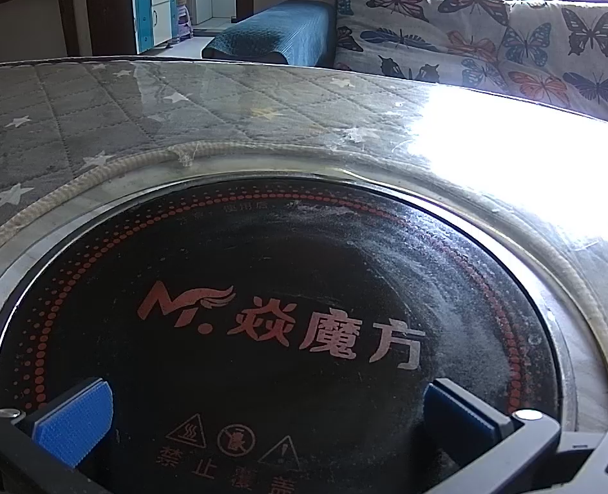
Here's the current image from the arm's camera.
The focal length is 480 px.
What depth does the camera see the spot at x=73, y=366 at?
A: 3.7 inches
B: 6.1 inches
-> B
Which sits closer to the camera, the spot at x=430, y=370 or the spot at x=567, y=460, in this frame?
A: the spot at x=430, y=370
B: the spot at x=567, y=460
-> B
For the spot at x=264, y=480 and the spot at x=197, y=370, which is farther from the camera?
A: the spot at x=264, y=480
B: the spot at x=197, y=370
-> B
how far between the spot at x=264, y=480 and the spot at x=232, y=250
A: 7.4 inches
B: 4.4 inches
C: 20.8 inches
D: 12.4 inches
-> B
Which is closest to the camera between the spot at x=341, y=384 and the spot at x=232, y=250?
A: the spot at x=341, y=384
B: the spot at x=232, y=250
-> A
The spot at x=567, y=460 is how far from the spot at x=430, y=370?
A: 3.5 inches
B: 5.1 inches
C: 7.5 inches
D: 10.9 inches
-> A
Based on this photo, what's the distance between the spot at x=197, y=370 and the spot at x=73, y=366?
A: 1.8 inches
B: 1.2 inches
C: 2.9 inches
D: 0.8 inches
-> A
